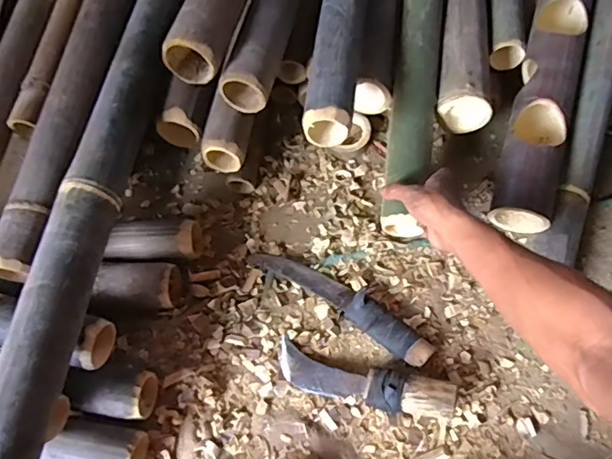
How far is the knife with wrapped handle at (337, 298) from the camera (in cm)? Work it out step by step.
Edges: (259, 253), (425, 363)
Real size ≈ 27.9 cm
Apparent size = √((425 - 259)² + (363 - 253)²) = 199 px
Focal length ≈ 510 px
Depth = focal length · real size / apparent size = 510 · 27.9 / 199 = 71.5 cm
